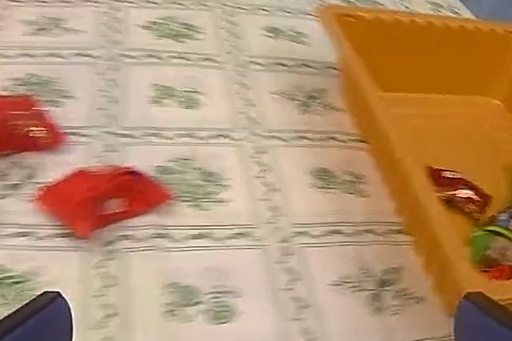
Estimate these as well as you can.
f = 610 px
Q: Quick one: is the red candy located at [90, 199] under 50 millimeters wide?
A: yep
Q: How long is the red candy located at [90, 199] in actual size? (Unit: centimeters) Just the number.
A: 5.7
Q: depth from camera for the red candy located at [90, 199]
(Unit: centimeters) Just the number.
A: 31.0
